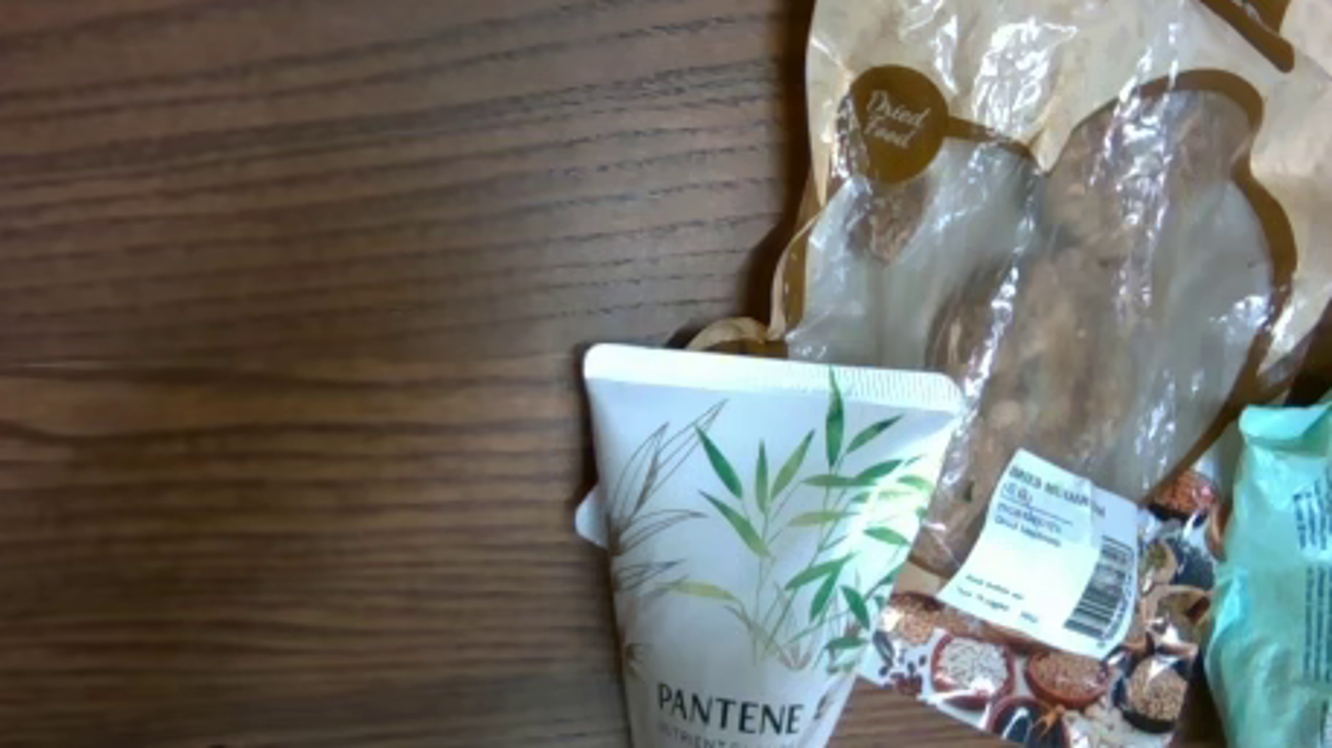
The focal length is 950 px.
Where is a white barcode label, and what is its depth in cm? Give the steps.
Location: (1042, 583)
Opposite edges: (1022, 633), (1095, 488)
Size in pixels = √((1095 − 1022)² + (633 − 488)²) = 162 px
Real size ≈ 3.8 cm
Depth = focal length × real size ÷ size in pixels = 950 × 3.8 ÷ 162 = 22.3 cm
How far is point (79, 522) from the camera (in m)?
0.196
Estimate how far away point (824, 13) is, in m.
0.200
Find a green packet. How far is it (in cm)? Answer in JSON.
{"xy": [1327, 647], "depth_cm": 24.0}
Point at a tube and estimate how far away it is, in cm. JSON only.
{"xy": [772, 458], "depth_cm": 20.0}
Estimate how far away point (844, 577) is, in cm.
20.0
